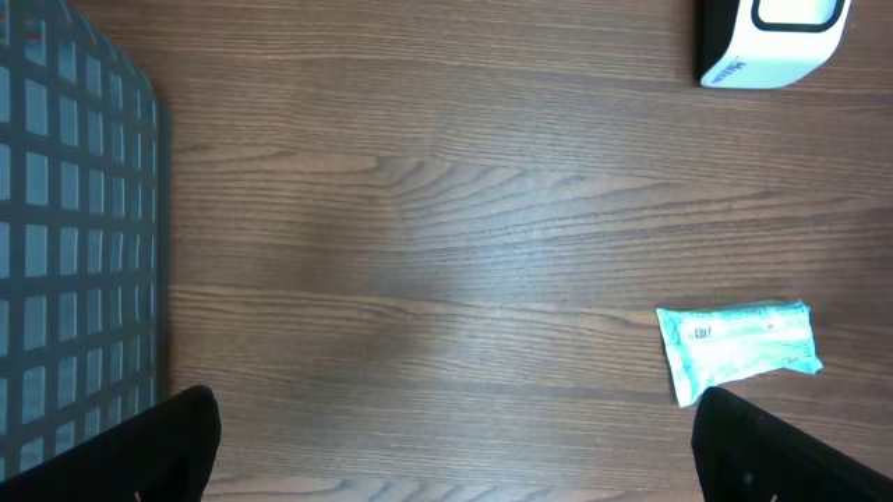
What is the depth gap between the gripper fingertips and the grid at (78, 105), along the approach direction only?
approximately 20.0 cm
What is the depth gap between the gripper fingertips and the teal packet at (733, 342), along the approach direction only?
approximately 25.4 cm
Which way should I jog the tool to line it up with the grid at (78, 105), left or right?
left
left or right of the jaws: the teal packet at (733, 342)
right
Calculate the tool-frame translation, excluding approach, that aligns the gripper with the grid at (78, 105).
left by 21.4 cm; up by 3.5 cm
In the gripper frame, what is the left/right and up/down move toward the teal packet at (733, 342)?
right by 25.3 cm; down by 17.5 cm
